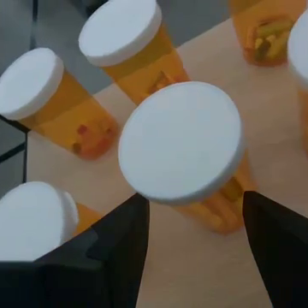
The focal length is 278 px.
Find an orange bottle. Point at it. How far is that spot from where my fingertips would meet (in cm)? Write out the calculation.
Where the fingertips would meet: at (197, 205), depth ≈ 11.0 cm
Orange bottle: at (181, 150), depth ≈ 8.5 cm
Ahead = object depth - fingertip depth = 8.5 - 11.0 = -2.5 cm
Right of the fingertips ≈ -0.7 cm
Down from the fingertips ≈ -2.1 cm
Distance = √(ahead² + right² + down²) = √((-2.5)² + (-0.7)² + (-2.1)²) = 3.3 cm
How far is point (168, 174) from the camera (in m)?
0.08
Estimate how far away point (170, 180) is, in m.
0.08
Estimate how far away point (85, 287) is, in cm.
4.9
